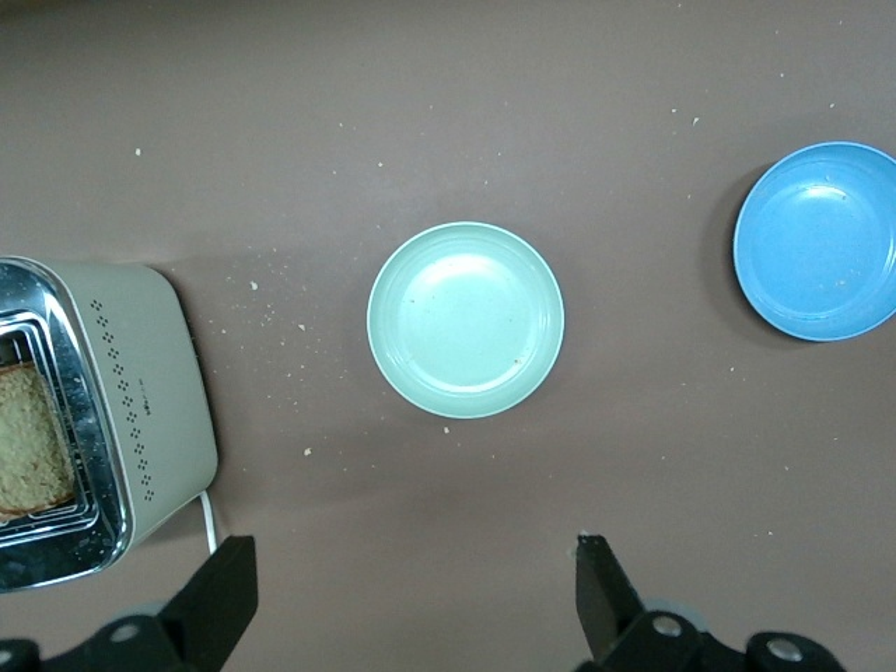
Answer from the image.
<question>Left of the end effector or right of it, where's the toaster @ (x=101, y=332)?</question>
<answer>Left.</answer>
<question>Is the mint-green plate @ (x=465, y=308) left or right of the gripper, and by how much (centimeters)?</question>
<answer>Right: 2.3 cm.</answer>
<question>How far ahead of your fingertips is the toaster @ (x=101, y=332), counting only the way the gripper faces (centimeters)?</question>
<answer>25.8 cm.</answer>
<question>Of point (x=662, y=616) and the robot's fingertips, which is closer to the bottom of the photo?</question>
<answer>Point (x=662, y=616).</answer>
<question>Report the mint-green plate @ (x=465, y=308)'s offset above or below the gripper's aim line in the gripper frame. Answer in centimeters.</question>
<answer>Up: 6.1 cm.</answer>
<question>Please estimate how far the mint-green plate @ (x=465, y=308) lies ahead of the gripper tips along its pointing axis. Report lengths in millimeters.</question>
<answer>408 mm.</answer>
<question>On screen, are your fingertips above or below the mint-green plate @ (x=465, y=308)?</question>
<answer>Below.</answer>
